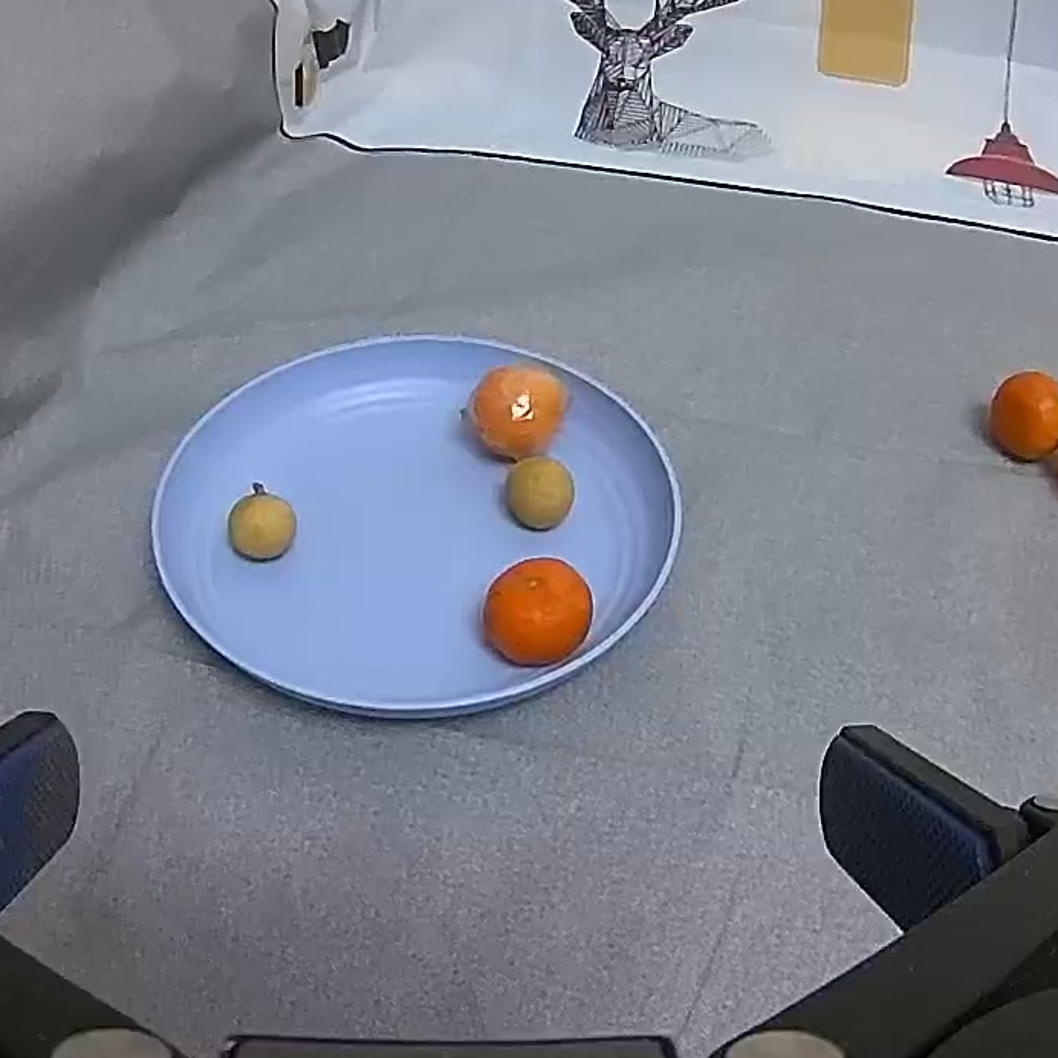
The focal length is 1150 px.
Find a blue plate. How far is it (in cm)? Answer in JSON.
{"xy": [366, 619], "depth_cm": 41.2}
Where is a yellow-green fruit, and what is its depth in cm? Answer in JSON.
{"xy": [535, 488], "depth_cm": 43.8}
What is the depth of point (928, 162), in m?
0.65
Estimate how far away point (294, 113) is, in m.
0.70
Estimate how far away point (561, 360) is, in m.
0.53
